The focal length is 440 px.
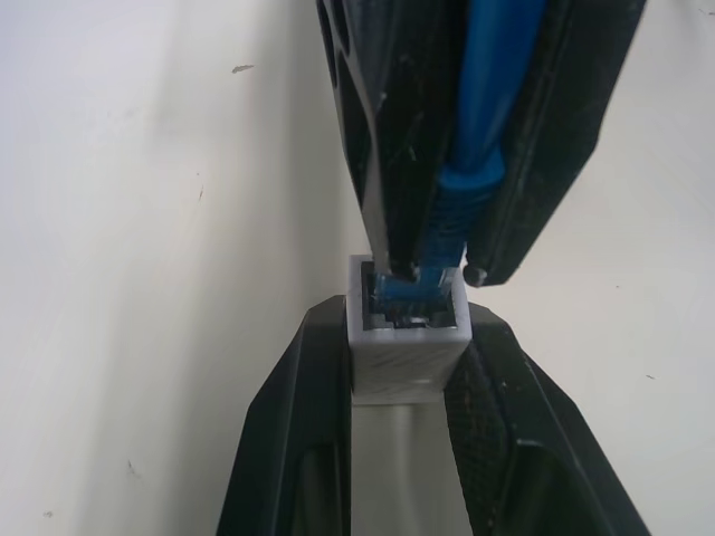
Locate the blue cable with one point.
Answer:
[485,77]

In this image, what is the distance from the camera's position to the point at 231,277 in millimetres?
113

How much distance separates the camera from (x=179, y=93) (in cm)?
14.1

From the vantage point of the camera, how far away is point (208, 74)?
0.474 ft

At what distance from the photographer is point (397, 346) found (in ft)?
0.244

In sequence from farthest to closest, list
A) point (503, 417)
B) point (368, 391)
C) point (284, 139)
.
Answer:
1. point (284, 139)
2. point (368, 391)
3. point (503, 417)

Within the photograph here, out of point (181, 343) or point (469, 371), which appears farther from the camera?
point (181, 343)

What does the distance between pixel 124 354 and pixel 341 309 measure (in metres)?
0.056

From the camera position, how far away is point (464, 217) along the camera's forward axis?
58mm

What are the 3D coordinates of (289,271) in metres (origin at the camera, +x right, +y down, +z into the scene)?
(-0.017, 0.001, 0.114)

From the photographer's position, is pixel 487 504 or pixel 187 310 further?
pixel 187 310

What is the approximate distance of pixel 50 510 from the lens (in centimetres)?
8.9

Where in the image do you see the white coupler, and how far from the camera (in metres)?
(403,355), 0.077 metres

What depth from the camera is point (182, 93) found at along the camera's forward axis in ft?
0.463

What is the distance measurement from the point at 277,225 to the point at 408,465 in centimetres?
6.8

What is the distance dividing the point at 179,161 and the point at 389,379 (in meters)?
0.091

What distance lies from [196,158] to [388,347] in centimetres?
9.0

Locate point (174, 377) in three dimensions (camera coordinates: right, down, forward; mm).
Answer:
(-42, 25, 101)

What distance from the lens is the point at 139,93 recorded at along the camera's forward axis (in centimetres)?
14.1
